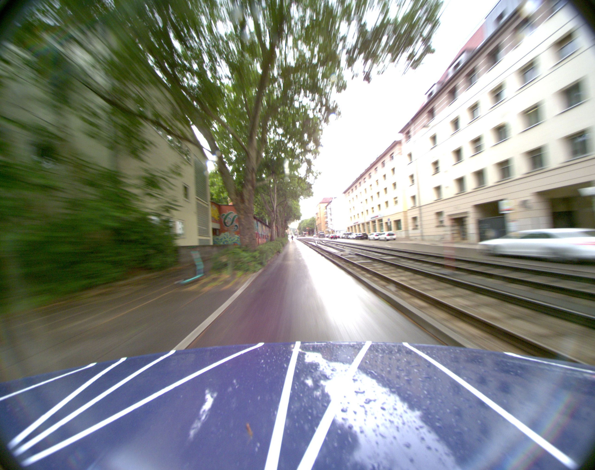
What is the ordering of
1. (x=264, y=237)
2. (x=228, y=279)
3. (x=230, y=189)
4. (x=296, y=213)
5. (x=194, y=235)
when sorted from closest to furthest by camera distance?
(x=228, y=279) < (x=230, y=189) < (x=194, y=235) < (x=264, y=237) < (x=296, y=213)

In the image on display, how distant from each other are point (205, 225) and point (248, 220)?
10907 mm

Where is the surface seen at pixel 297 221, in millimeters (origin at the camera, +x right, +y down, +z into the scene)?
(-340, -5982, 77322)

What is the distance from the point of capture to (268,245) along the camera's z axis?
2030 cm

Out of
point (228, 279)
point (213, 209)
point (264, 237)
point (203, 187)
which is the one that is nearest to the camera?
point (228, 279)

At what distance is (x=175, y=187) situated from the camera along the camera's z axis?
13.7 m

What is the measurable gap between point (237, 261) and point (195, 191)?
37.7ft

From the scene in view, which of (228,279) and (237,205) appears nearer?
(228,279)

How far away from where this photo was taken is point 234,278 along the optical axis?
8.00 m

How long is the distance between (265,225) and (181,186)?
3287 centimetres

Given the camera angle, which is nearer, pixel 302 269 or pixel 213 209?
pixel 302 269

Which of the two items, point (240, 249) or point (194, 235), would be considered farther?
point (194, 235)

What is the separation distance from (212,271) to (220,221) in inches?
694

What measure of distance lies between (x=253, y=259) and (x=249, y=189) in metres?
3.50

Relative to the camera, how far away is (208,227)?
2053 cm

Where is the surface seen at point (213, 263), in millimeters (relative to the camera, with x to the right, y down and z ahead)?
(-3657, 1118, 8967)

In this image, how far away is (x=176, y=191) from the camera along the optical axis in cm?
1373

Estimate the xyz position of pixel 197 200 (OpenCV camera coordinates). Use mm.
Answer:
(-8671, -3198, 17894)

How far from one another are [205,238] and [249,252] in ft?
36.0

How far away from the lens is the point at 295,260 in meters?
14.3

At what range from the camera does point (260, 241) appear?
39239 millimetres

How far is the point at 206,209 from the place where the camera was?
20.0 metres

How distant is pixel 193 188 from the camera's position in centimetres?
1680
